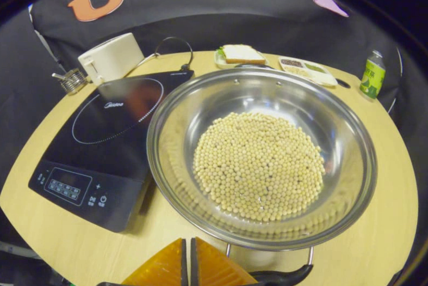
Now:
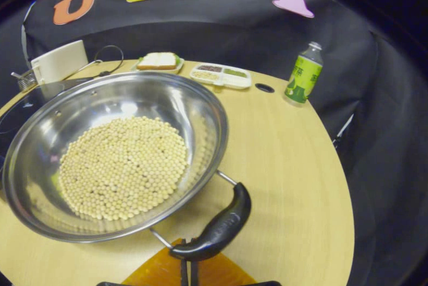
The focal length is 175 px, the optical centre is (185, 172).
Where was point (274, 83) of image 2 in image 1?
[345, 78]
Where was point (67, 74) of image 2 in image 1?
[128, 70]
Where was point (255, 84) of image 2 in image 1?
[335, 80]
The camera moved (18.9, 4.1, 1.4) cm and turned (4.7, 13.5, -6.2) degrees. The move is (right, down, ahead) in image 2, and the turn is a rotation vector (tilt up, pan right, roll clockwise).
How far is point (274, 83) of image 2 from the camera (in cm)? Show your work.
Match in image 1: (345, 78)
Lens distortion: too large to triangulate
Estimated depth: about 42.8 cm
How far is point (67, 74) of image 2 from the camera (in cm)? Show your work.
Match in image 1: (128, 70)
Lens distortion: too large to triangulate
Estimated depth: about 44.8 cm
